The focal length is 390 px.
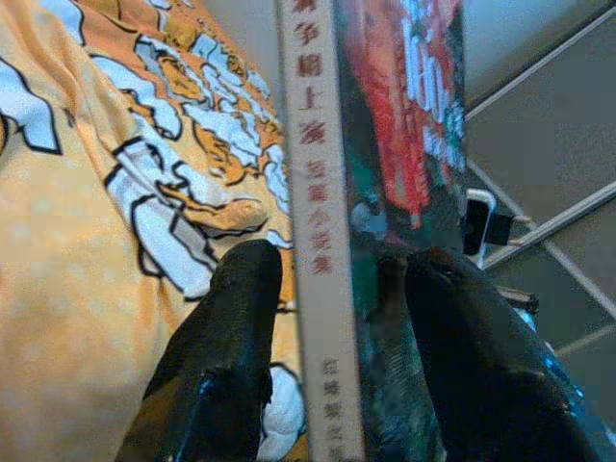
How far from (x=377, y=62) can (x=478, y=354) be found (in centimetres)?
7.2

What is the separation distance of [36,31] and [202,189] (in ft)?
0.688

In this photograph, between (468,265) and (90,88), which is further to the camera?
(90,88)

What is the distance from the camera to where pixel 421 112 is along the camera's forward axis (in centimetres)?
13.4

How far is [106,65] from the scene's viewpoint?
1.625ft

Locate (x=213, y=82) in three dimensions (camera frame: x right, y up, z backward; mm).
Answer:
(-204, 313, -821)

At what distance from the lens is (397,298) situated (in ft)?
0.336

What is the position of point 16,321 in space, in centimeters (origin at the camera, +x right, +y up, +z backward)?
(-18.1, -5.5, -24.4)

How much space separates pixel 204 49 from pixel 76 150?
64.6cm

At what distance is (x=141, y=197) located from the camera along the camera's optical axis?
1.261ft

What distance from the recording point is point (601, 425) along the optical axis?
0.056m

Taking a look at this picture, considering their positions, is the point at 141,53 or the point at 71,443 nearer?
the point at 71,443

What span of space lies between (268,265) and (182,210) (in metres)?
0.363

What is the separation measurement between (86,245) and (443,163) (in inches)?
10.53

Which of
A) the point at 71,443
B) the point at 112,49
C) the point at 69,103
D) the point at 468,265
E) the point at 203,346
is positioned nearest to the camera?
the point at 203,346

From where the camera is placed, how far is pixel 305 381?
7.0 centimetres

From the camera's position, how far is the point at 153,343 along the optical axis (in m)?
0.311

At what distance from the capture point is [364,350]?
77 millimetres

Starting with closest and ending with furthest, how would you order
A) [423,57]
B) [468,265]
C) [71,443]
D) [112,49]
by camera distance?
[468,265] → [423,57] → [71,443] → [112,49]

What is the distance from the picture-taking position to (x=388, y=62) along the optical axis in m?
0.107

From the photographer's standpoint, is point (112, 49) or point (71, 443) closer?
point (71, 443)

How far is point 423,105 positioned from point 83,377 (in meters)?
0.271

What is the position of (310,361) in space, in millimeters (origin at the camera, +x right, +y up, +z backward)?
(0, -23, -70)
